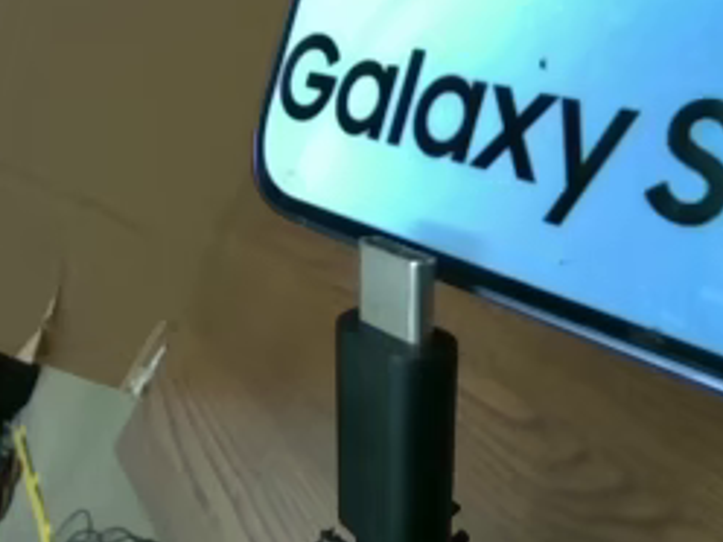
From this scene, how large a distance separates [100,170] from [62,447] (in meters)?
2.609

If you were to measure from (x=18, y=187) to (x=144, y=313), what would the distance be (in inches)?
6.35

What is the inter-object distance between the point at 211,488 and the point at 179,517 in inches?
1.83

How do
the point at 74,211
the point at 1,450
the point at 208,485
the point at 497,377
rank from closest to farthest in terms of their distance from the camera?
the point at 497,377
the point at 208,485
the point at 74,211
the point at 1,450

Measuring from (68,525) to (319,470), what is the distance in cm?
255.5

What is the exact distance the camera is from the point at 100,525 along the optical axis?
2.778 metres

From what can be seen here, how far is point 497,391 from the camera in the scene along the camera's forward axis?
531mm

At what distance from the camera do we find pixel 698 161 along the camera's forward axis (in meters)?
0.062

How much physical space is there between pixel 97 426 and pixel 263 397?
2.467 meters

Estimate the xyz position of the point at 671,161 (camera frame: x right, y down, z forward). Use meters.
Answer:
(0.021, -0.007, 0.063)

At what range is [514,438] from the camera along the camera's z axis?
0.508 meters

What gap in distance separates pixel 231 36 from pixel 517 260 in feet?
2.652

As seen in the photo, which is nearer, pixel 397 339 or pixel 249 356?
pixel 397 339

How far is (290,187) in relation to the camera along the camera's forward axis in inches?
3.59

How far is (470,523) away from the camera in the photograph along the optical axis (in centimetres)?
51.2

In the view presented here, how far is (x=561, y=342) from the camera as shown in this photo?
50.6cm

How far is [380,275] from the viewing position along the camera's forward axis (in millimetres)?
82

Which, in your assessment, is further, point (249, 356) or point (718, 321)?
point (249, 356)

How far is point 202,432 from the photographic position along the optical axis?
0.782 meters

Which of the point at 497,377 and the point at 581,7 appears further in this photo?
the point at 497,377

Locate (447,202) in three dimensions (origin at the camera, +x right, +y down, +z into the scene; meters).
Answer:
(0.007, -0.006, 0.077)

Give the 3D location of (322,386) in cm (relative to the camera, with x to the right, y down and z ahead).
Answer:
(-2.6, 8.1, 67.1)

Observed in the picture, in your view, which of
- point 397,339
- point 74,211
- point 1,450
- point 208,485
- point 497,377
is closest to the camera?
point 397,339
